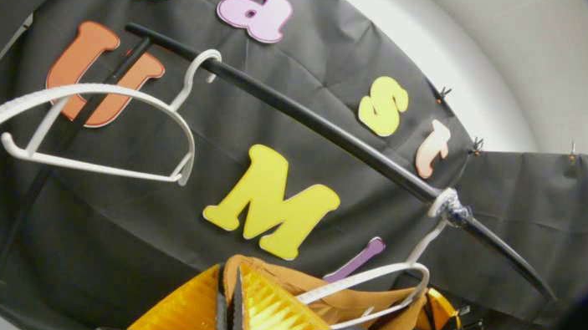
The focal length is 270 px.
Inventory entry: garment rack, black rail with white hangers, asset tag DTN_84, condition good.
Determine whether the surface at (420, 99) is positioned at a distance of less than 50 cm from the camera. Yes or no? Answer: No.
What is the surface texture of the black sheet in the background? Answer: The black sheet is creased and wrinkled.
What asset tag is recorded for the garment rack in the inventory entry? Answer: DTN_84
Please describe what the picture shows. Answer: The picture shows white hangers on a black rail in front of a black sheet decorated with colourful letters, with orange and brown items at the bottom.
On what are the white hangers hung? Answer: On the black rail
